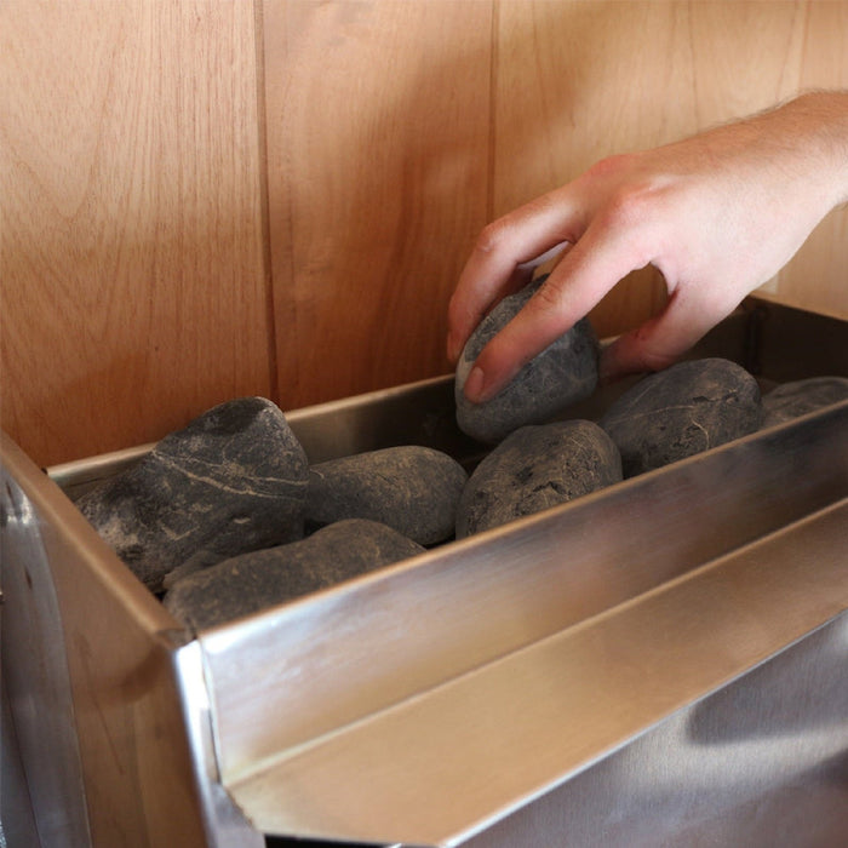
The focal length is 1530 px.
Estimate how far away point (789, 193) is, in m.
0.846
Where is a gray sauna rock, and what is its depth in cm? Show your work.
Position in the image: (286, 572)
Endpoints: (170, 608), (419, 545)
Apparent size = sqrt((419 - 170)^2 + (608 - 545)^2) = 257 px
True size: about 11.0 cm
Distance = focal length * true size / apparent size = 1530 * 11.0 / 257 = 65.5 cm
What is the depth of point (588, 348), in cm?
85.2
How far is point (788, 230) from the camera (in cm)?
85.1
